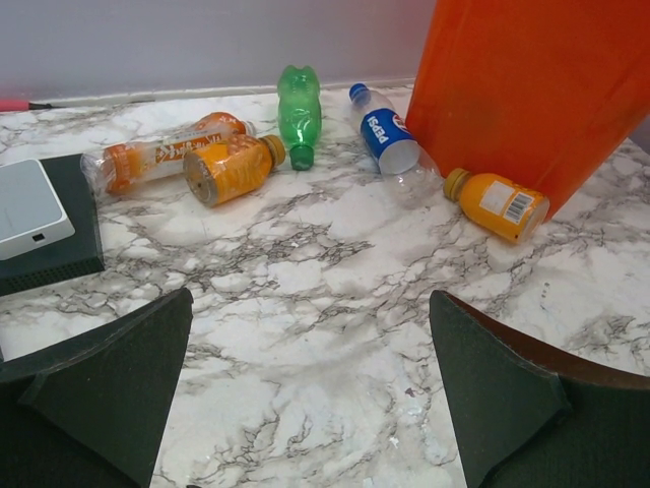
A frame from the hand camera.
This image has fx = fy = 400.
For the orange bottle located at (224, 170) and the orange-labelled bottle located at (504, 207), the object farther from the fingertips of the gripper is the orange-labelled bottle.
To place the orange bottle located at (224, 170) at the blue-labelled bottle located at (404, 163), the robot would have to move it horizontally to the right in the image.
